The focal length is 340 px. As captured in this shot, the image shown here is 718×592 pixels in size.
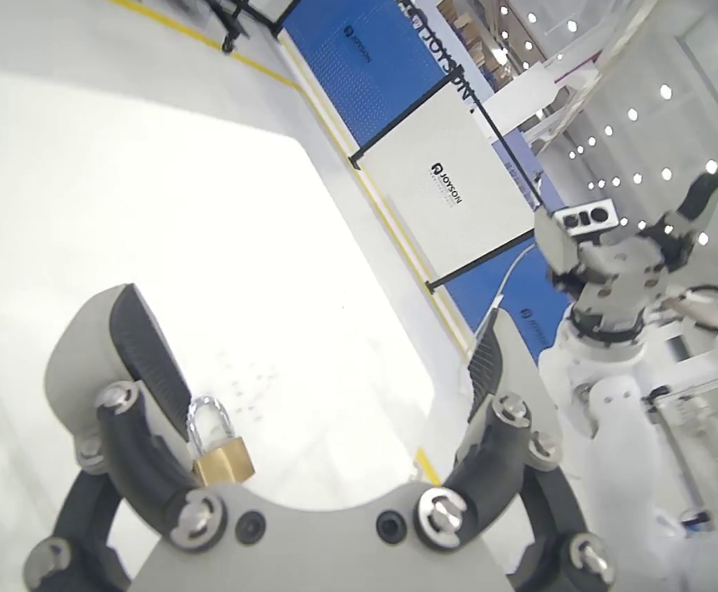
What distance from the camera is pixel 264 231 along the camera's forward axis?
0.437 metres

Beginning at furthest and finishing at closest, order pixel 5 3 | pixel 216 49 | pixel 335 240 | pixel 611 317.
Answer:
pixel 216 49, pixel 5 3, pixel 335 240, pixel 611 317

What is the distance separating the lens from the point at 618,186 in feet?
18.618

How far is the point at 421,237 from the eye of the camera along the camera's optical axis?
3034mm

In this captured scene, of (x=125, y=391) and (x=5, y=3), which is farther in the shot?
(x=5, y=3)

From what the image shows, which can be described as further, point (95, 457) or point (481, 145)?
point (481, 145)

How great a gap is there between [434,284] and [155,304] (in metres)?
2.960

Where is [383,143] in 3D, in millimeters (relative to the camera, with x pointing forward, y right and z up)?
(2940, 214, 1343)

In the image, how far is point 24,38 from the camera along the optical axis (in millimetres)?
942

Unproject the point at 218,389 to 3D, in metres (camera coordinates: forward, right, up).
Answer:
(0.282, -0.123, -0.082)

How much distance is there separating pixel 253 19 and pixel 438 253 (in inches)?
100.88

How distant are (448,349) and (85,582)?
3.108m

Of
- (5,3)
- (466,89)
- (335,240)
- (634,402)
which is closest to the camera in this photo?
(634,402)

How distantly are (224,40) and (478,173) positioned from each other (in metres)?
2.072

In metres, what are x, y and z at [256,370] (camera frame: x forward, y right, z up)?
(0.328, -0.103, -0.075)

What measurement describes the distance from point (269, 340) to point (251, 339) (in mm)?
26

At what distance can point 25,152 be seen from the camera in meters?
0.224

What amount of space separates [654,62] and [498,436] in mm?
6390

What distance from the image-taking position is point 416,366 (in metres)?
0.677

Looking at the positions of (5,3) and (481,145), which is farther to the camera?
(481,145)

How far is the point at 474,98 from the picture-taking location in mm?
2565

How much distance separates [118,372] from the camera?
0.258 feet

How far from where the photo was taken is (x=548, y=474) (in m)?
0.083
